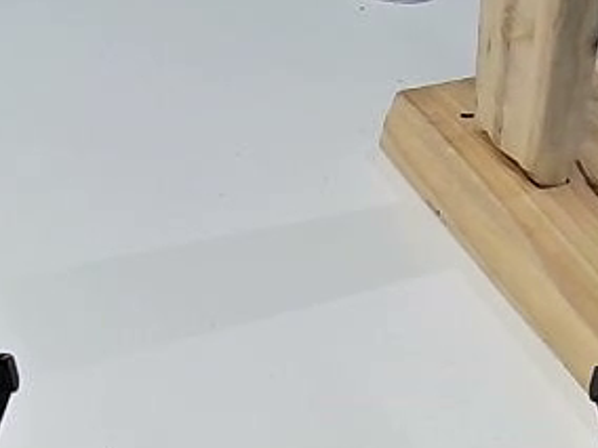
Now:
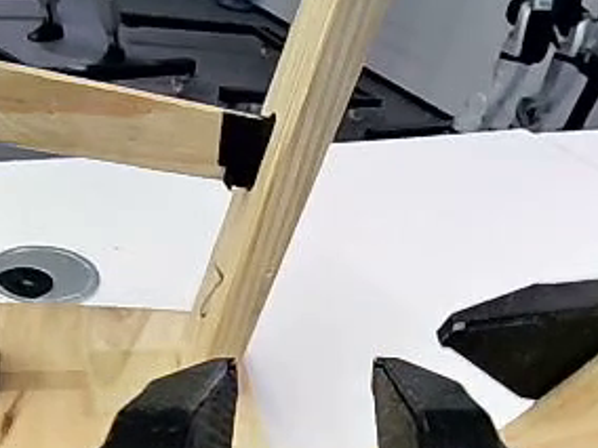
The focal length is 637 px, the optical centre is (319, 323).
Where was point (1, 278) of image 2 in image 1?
out of view
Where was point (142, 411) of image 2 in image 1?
on the gripper
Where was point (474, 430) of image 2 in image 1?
on the gripper
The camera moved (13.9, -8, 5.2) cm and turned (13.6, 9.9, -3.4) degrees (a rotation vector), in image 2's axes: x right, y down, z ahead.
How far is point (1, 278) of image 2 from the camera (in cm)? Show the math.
Match in image 1: out of view, so can't triangulate
Depth ~ 34.8 cm
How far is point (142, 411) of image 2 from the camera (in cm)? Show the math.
Match in image 1: it moves with the camera, so can't triangulate
Depth ~ 7.9 cm
